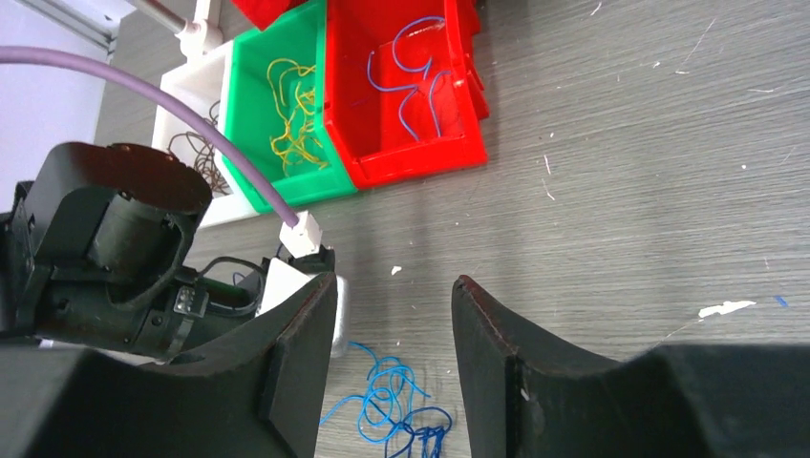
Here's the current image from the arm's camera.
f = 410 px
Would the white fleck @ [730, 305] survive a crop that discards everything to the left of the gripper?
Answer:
yes
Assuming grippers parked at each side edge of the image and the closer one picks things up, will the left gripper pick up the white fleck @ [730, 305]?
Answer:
no
